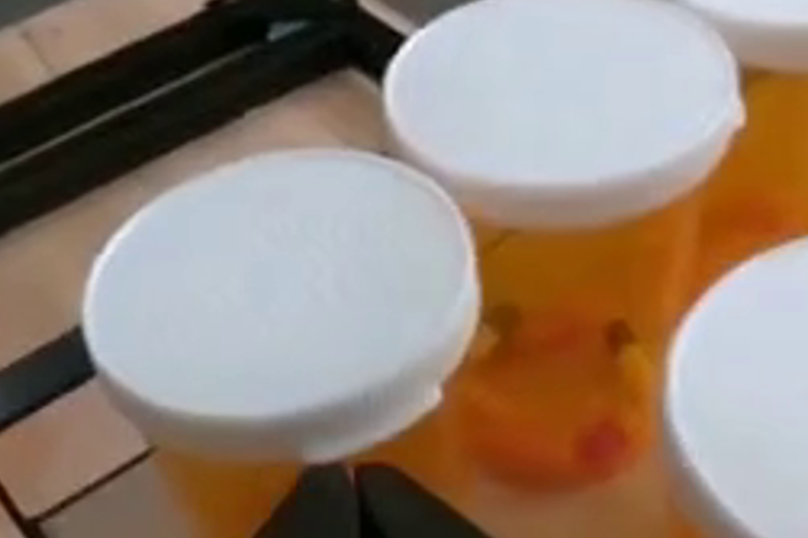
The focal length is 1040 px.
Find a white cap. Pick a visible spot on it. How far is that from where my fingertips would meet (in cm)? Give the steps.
Where the fingertips would meet: at (366, 502), depth ≈ 10.9 cm
White cap: at (284, 288), depth ≈ 11.5 cm
Forward = object depth − fingertip depth = 11.5 − 10.9 = 0.6 cm
Right of the fingertips ≈ -0.8 cm
Down from the fingertips ≈ -2.2 cm
Distance = √(forward² + right² + down²) = √(0.6² + (-0.8)² + (-2.2)²) = 2.4 cm
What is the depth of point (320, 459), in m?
0.11
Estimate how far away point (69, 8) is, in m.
0.62
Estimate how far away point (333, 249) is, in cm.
11.7
